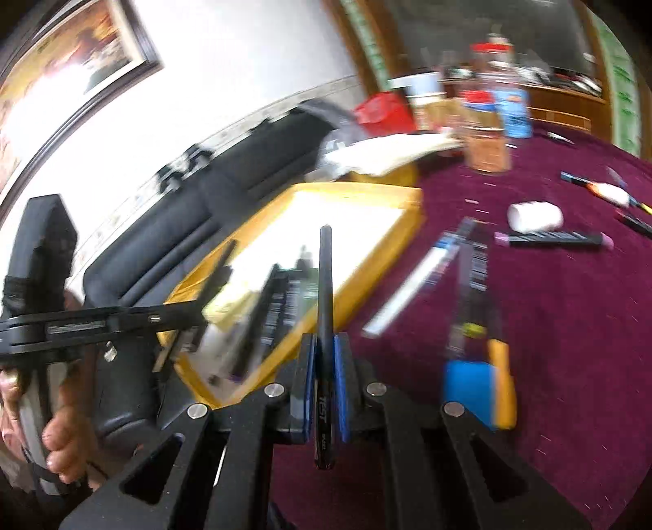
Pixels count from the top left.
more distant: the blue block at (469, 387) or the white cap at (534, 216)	white cap
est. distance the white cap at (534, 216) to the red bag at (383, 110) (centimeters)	105.8
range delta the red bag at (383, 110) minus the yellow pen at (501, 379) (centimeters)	84.6
